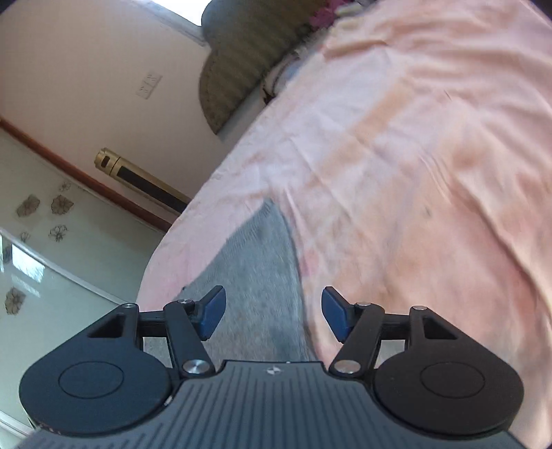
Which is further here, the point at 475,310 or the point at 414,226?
the point at 414,226

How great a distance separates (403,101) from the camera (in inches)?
8.60

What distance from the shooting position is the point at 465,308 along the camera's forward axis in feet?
0.347

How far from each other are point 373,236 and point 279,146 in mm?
300

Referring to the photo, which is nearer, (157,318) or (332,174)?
(157,318)

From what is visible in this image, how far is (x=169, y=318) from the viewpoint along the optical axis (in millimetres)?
80

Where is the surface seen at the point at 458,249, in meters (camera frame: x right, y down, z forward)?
(0.110, 0.010, 0.124)

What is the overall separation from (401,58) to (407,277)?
293 millimetres

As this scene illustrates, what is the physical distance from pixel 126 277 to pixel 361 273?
1361 millimetres

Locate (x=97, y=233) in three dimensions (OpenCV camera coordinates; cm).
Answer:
(-102.4, 0.8, 125.9)

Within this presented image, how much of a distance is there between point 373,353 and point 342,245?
148 mm

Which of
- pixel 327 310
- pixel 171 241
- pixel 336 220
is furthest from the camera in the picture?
pixel 171 241

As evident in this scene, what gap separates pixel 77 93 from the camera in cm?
108.4

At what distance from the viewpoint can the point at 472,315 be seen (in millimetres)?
101

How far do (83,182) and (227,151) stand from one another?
3.367 feet

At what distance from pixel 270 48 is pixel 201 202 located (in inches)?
40.76

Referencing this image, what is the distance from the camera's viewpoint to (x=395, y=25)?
274mm

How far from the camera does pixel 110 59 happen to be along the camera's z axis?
1.036 meters

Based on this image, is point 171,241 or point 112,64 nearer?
point 171,241

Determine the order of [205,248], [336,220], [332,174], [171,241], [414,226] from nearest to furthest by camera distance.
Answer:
[414,226], [336,220], [332,174], [205,248], [171,241]

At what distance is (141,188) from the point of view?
1315mm

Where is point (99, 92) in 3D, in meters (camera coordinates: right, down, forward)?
(-1.052, -0.845, 1.130)

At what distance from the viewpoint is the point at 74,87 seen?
1054mm
